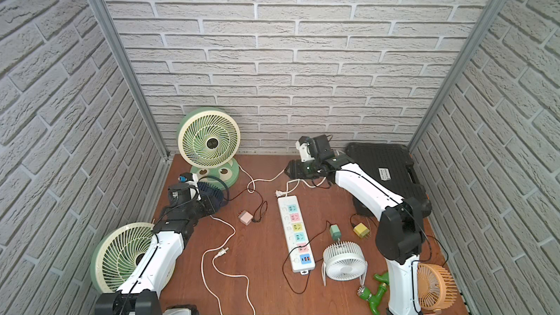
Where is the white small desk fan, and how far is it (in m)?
(343, 261), 0.772 m
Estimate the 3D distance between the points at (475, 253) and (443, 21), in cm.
76.6
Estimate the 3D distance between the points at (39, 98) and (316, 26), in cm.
78.8
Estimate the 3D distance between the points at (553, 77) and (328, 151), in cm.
55.1
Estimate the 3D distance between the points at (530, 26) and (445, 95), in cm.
32.8
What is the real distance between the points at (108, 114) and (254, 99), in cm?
52.0
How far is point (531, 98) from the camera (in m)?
0.661
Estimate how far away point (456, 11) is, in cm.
79.3
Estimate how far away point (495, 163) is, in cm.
76.7
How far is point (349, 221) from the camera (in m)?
0.998
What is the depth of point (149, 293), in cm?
43.3
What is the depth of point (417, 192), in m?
1.003
